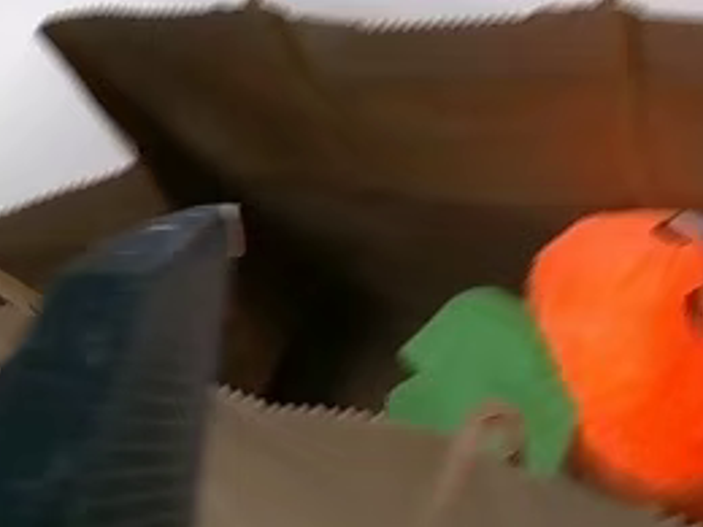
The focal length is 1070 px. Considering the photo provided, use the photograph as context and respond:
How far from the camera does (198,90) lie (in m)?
0.279

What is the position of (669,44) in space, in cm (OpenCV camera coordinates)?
(6.4, -4.4, 20.7)

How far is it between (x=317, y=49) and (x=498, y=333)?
78mm

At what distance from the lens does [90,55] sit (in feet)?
0.913

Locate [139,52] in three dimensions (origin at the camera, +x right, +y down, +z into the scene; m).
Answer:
(-0.054, -0.054, 0.272)

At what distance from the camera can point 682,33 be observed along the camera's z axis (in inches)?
7.98

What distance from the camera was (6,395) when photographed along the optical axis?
0.074m

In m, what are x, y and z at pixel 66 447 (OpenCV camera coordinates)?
(-0.017, 0.011, 0.068)

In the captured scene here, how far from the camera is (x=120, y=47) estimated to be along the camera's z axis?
27.2cm

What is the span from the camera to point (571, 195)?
0.259m

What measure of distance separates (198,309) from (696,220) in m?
0.170

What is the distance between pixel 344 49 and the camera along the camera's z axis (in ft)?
0.806

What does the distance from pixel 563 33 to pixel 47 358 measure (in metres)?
0.162

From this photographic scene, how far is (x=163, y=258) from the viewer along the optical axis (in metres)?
0.087

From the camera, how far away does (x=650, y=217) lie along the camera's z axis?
242 mm
